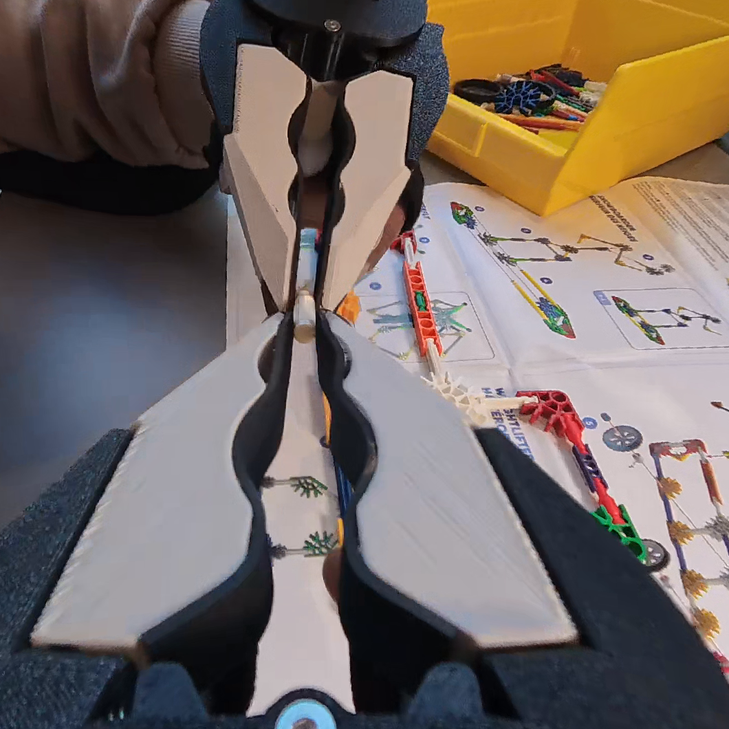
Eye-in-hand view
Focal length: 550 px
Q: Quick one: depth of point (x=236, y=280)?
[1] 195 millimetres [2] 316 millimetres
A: [2]
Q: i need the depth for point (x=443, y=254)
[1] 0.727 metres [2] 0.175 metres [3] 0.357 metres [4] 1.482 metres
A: [3]
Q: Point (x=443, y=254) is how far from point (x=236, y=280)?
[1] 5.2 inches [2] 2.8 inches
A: [1]
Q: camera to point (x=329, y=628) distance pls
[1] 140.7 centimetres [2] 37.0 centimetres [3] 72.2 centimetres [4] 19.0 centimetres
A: [4]
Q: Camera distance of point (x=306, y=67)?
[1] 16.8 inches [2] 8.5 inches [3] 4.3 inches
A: [2]
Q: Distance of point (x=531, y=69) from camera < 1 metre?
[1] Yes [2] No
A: [1]
